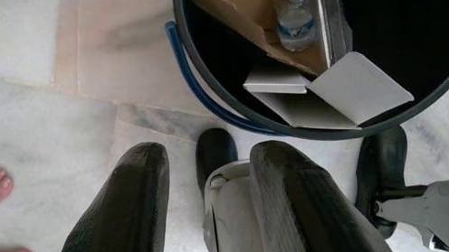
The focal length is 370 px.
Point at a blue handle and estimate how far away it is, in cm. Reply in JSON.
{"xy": [209, 103], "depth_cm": 45.3}
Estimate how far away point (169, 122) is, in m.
0.651
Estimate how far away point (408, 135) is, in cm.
61.8
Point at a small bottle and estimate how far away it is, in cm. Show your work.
Location: (295, 31)
Endpoints: (276, 11), (310, 9)
Size in pixels = sqrt((310 - 276)**2 + (11 - 9)**2) = 34 px
Actual size ~ 4.6 cm
Depth = focal length * actual size / size in pixels = 370 * 4.6 / 34 = 50.1 cm
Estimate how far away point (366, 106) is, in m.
0.320
